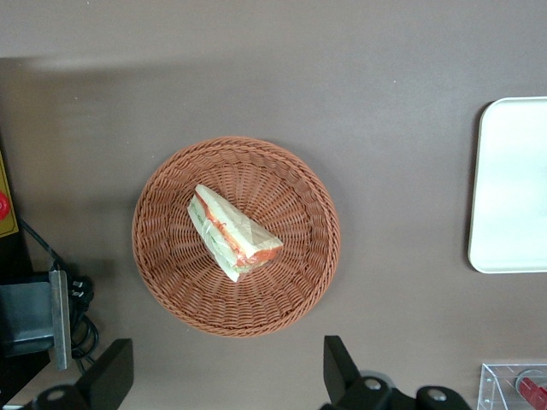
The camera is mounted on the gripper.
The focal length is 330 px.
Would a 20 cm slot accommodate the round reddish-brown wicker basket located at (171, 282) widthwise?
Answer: No.
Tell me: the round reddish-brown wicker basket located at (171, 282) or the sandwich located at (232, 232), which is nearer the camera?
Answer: The sandwich is the nearer one.
